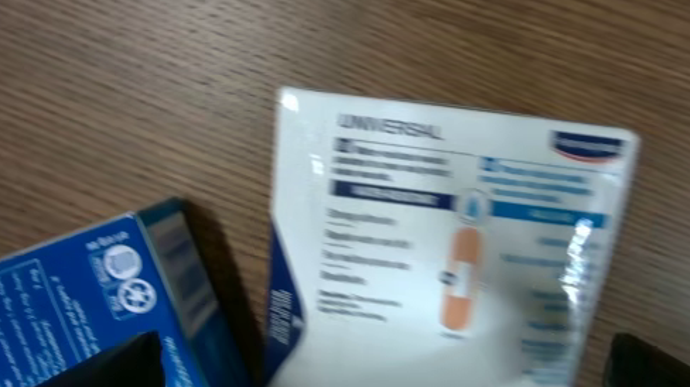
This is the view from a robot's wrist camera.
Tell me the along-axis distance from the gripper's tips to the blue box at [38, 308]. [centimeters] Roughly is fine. 2 cm.
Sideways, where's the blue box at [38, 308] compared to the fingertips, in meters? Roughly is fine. 0.09 m left.
